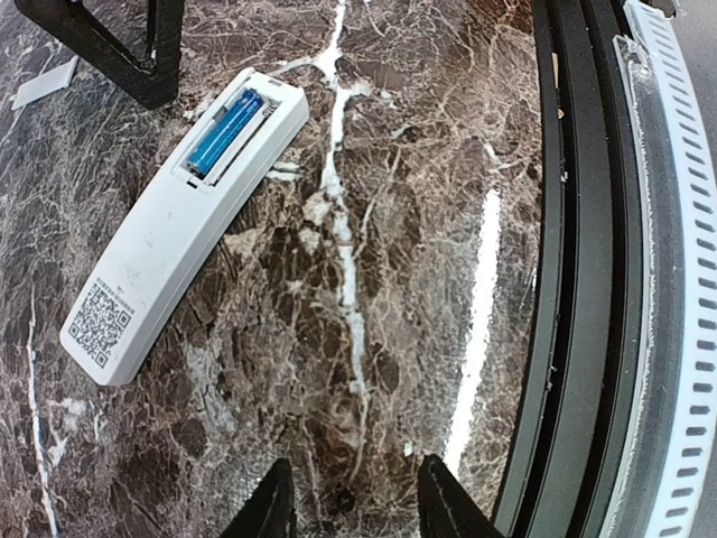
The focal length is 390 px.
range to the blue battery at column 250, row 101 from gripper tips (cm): 14.4
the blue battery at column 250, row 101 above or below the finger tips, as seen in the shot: above
